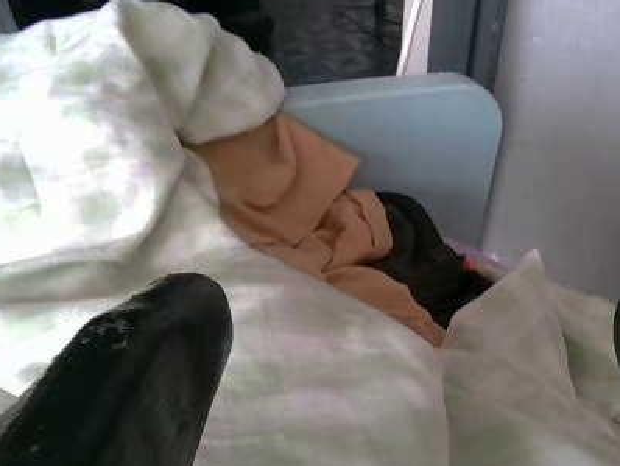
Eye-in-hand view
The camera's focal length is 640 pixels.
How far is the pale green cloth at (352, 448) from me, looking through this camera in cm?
12.6 cm
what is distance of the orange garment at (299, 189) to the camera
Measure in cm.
34.3 cm
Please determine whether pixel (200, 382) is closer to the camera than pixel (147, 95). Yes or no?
yes
